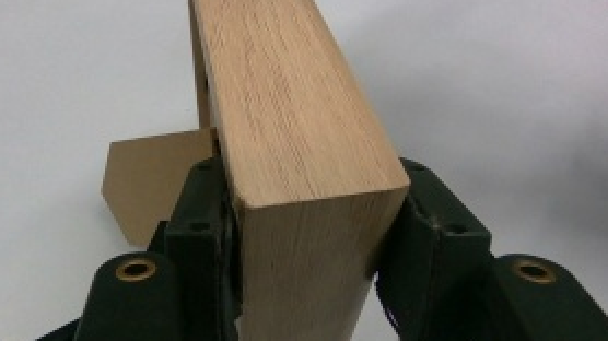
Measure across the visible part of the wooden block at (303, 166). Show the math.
Actual size ≈ 2.5 cm
Opposite edges: (228, 175), (397, 155)
Size in pixels = sqrt((397 - 228)^2 + (175 - 155)^2) = 170 px
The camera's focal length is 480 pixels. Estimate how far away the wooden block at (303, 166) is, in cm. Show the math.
Depth = focal length * actual size / size in pixels = 480 * 2.5 / 170 = 7.1 cm
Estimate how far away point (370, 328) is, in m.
0.184
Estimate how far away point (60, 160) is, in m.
0.240
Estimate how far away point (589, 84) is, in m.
0.288
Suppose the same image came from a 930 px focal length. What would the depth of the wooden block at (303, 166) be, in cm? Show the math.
Depth = focal length * actual size / size in pixels = 930 * 2.5 / 170 = 13.7 cm
